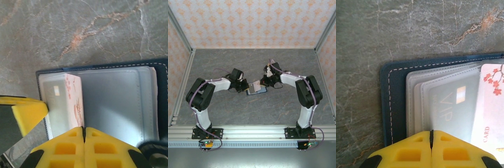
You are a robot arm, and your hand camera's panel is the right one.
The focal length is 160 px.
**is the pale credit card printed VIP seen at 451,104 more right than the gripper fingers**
Yes.

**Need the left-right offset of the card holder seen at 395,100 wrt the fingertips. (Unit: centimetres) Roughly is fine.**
2 to the left

